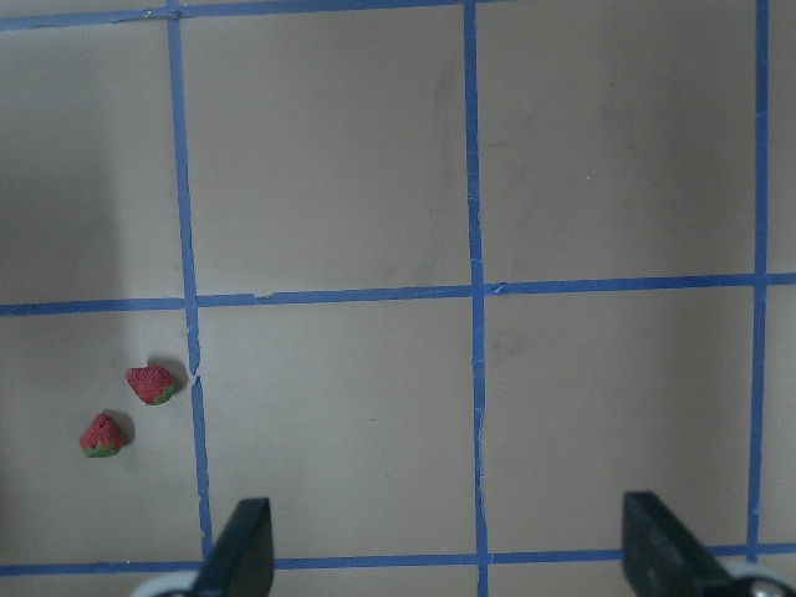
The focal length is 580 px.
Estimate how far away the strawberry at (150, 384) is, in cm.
48.6
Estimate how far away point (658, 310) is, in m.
0.485
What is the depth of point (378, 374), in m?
0.495
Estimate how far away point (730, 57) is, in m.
0.462
